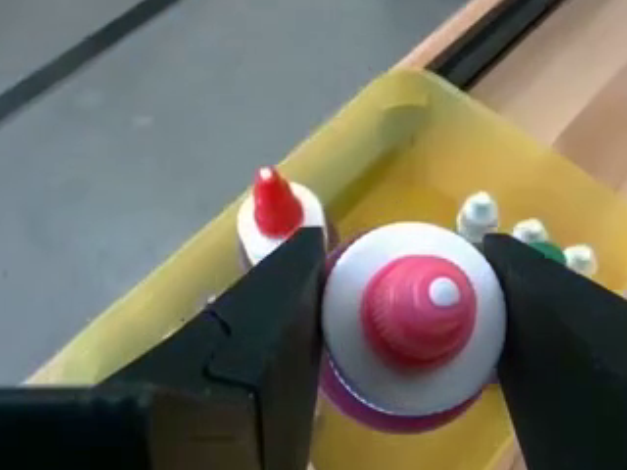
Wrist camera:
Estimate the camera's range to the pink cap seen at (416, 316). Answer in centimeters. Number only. 8.2
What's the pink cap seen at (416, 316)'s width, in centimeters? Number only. 1.5
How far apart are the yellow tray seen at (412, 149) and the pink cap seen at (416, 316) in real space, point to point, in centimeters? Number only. 22.5
